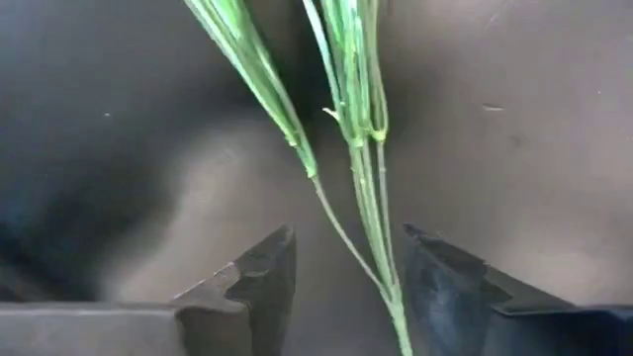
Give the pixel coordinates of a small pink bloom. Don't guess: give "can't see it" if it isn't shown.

can't see it

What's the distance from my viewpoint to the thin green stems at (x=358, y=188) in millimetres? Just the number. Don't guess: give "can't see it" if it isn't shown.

134

